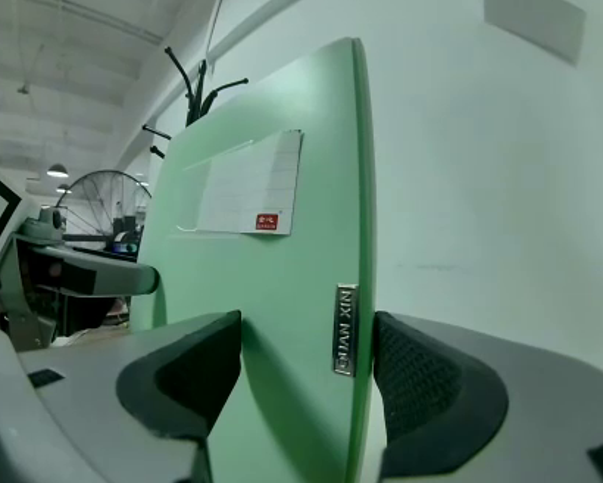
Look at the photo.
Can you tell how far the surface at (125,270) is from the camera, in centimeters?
13.5
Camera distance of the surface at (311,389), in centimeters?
8.7
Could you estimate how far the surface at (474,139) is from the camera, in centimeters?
35.6
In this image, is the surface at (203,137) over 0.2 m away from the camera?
no
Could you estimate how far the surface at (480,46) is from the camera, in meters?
0.301
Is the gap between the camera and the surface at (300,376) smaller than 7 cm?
no
